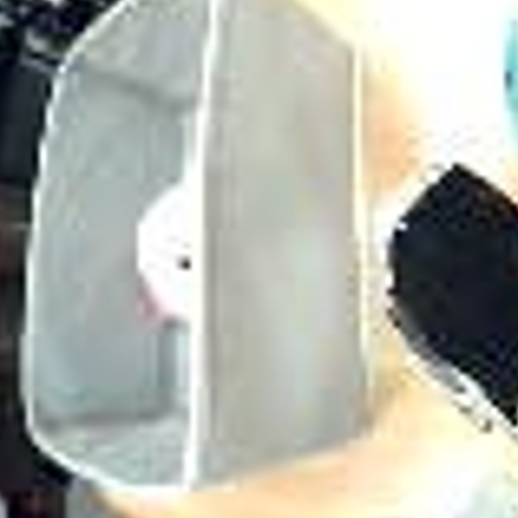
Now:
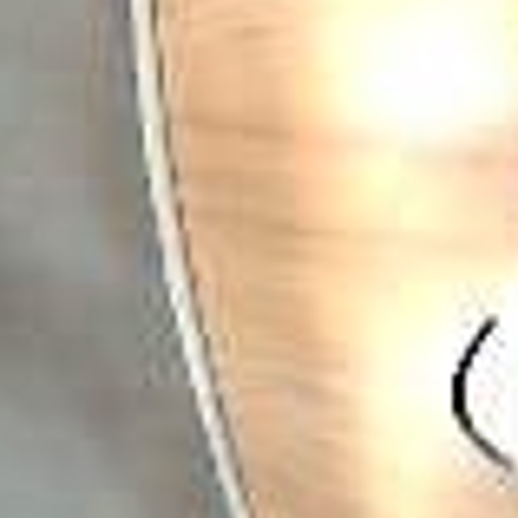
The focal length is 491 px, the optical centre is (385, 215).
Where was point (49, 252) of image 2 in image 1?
[334, 157]
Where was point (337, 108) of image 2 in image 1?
[446, 123]
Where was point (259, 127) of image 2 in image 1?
[414, 132]
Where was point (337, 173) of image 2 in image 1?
[444, 143]
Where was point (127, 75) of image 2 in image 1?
[356, 113]
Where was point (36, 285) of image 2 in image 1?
[329, 165]
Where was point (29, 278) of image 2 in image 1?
[328, 162]
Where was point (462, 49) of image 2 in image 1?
[486, 104]
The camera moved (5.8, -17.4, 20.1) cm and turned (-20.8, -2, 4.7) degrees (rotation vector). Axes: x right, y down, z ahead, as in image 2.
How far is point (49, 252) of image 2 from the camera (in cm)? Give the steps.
Same point in image 1: (334, 157)
Lens distortion: too large to triangulate
Depth ≈ 11.9 cm
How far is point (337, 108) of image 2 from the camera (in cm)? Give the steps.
Same point in image 1: (446, 123)
Lens distortion: small
Without the rotation = (446, 123) rotated by (20.8, 2, -4.7) degrees = (457, -92)
Shift in y = -92 − 108 = -200 px
Pixels from centre = -92 − 215 = -307 px
Depth = (focal length × move down − pixels from centre × move ahead) / shift = (491 × (-17.4) − (-307) × 20.1) / (-200) = (-8543.4 − (-6170.7)) / (-200) = -2372.7 / (-200) = 11.9 cm
